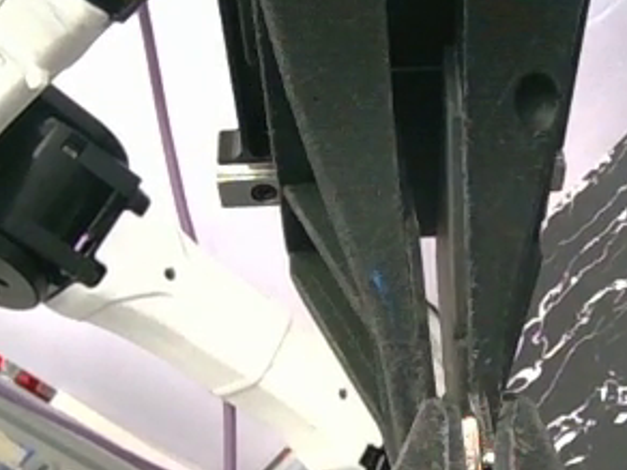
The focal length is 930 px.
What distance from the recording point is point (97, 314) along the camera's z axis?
503 mm

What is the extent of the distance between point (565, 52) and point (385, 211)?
40 millimetres

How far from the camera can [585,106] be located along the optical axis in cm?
85.4

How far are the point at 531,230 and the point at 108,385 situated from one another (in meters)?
0.777

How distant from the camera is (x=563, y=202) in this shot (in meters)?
0.843

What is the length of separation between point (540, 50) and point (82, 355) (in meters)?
0.779

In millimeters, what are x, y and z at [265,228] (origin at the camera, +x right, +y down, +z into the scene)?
(-39, -5, 866)

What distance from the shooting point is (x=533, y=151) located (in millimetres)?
157

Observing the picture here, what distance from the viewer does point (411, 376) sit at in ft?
0.525

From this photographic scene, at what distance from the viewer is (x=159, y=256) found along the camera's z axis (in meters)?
0.510

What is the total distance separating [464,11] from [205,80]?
2.223ft

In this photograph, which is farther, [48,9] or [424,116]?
[48,9]

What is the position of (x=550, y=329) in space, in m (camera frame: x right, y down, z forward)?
(0.193, 0.076, 0.734)

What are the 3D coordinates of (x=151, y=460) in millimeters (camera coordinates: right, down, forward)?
(-146, 211, 899)

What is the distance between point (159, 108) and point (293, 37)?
669mm

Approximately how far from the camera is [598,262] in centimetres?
74.2

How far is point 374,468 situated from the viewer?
535mm

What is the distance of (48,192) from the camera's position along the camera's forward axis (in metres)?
0.472

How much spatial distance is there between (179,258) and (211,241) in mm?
348
